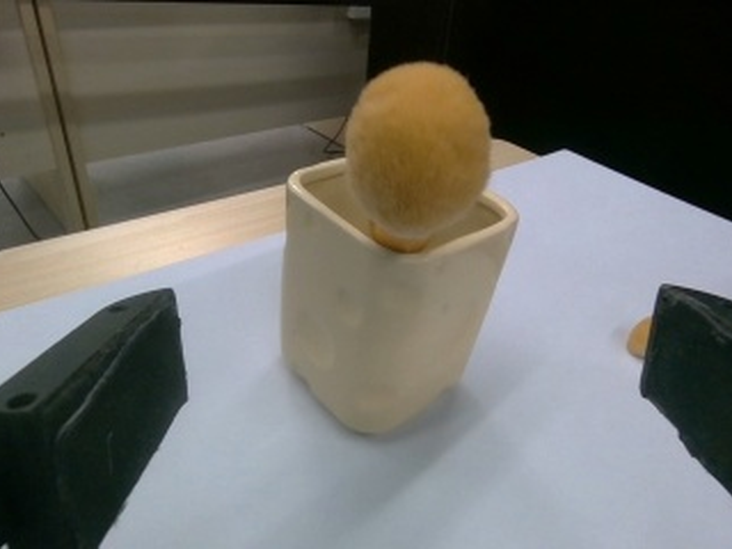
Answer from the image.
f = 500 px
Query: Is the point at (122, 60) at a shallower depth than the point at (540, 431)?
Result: No.
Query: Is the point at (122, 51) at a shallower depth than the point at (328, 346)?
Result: No.
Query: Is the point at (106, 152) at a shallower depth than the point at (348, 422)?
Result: No.
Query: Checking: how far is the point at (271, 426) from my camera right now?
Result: 23.7 centimetres.
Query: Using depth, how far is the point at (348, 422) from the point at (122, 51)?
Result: 130.6 centimetres.
